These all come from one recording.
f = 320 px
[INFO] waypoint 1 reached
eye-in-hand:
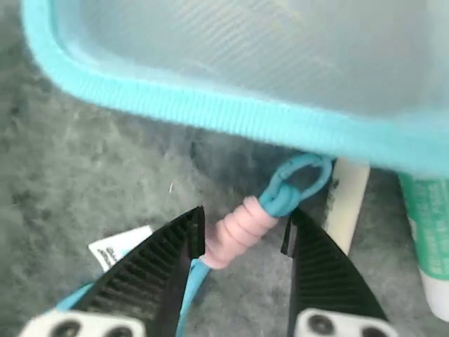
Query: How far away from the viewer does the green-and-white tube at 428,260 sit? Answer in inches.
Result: approximately 4.8 inches
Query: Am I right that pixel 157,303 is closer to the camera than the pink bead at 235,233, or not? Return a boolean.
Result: true
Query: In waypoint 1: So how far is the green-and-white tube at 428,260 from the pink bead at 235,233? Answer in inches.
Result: approximately 3.0 inches
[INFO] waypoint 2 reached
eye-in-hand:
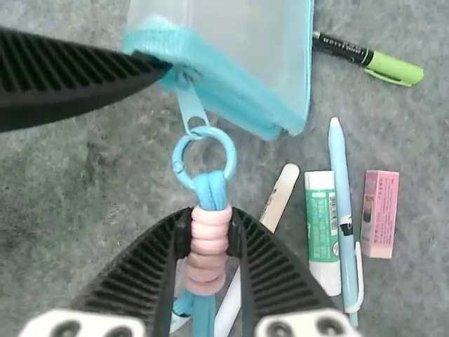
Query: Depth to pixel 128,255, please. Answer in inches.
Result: approximately 3.9 inches
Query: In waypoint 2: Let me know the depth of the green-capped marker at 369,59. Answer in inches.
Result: approximately 9.1 inches
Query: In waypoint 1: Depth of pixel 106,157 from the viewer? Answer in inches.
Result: approximately 5.1 inches
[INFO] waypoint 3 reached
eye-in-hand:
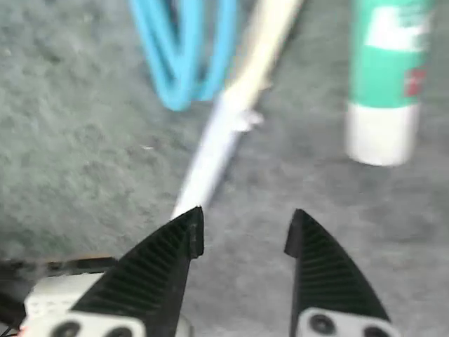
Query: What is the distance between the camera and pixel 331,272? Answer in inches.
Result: approximately 3.7 inches
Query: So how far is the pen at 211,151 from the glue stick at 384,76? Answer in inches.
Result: approximately 2.7 inches
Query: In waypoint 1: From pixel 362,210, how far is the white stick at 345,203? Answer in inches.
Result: approximately 0.4 inches
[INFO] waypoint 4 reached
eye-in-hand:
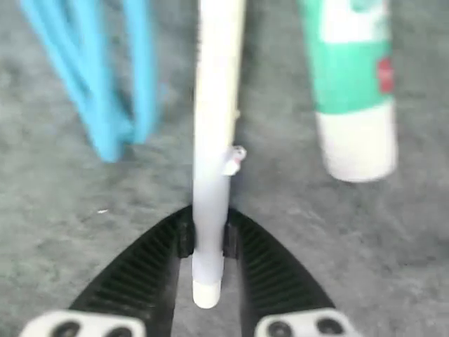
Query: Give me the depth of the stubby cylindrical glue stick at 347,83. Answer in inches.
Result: approximately 3.4 inches
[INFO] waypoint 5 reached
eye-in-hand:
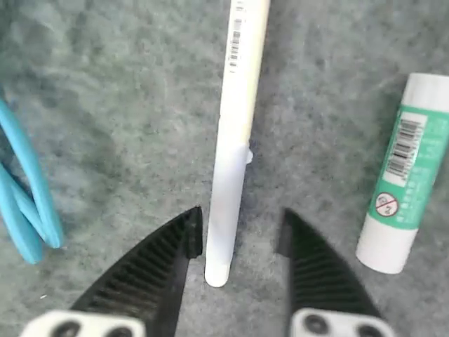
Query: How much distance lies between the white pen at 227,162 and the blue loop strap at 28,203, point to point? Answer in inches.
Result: approximately 3.4 inches
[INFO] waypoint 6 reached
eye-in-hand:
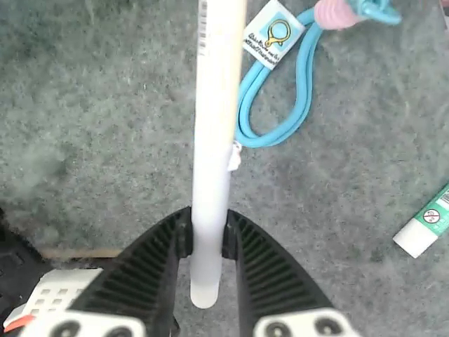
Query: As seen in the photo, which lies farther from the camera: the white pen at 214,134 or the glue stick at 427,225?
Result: the glue stick
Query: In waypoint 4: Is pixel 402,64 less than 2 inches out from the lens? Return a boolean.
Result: false
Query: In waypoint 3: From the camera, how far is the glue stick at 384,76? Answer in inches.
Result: approximately 3.9 inches
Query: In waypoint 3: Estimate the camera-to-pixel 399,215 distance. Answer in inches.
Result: approximately 5.8 inches
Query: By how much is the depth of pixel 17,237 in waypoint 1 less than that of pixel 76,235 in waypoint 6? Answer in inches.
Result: 3.0 inches
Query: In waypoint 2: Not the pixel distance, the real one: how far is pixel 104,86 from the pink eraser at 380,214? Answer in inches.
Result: approximately 7.7 inches
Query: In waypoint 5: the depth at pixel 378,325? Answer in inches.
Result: approximately 2.9 inches
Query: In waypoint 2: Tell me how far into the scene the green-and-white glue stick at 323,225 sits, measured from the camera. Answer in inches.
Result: approximately 8.3 inches
